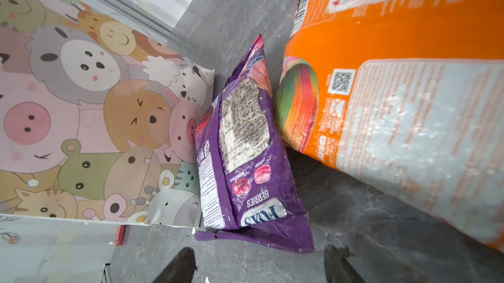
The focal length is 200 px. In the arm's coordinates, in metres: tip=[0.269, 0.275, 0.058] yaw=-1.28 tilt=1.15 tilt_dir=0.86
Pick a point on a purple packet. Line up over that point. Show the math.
Purple packet: at (252, 207)
Spot straight below the gripper: (285, 256)
Gap right in the image ≈ -0.025 m
Gap up in the image ≈ 0.026 m
Image right, in the arm's axes = (cos(yaw), sin(yaw)) = (cos(-1.28), sin(-1.28)) = (0.287, -0.958)
Image up, in the arm's axes = (-sin(yaw), cos(yaw)) = (0.958, 0.287)
Move = gap right * image right + gap up * image up = -0.025 * (0.287, -0.958) + 0.026 * (0.958, 0.287) = (0.018, 0.031) m
Goal = tip + move = (0.269, 0.275) + (0.018, 0.031) = (0.287, 0.306) m
Length of the move = sqrt(0.018^2 + 0.031^2) = 0.036 m
Lined up already (within 0.02 m)? 0.036 >= 0.02, so no
